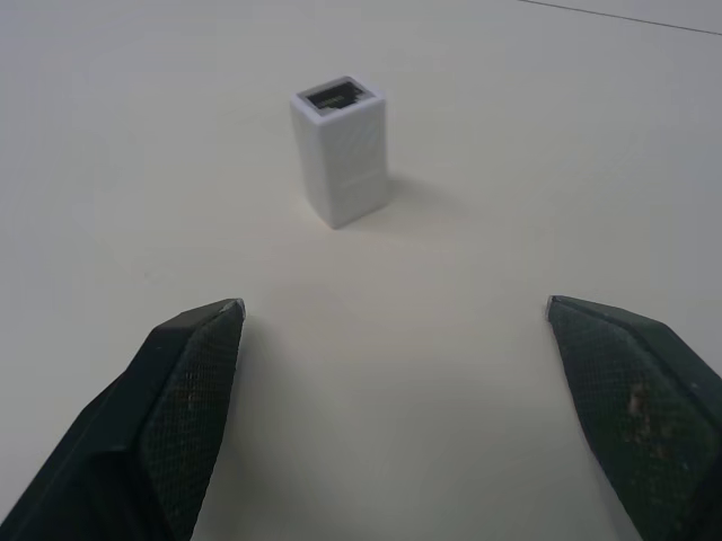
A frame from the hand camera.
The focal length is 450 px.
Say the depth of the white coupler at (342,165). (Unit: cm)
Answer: It's roughly 11.3 cm from the lens.
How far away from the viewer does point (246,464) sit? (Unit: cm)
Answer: Roughly 8.7 cm.
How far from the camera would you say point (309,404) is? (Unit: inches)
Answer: It's about 3.7 in away.
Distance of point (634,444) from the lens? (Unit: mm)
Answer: I'd estimate 68 mm.
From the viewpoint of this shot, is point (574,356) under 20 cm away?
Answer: yes
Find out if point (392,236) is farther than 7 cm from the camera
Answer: yes
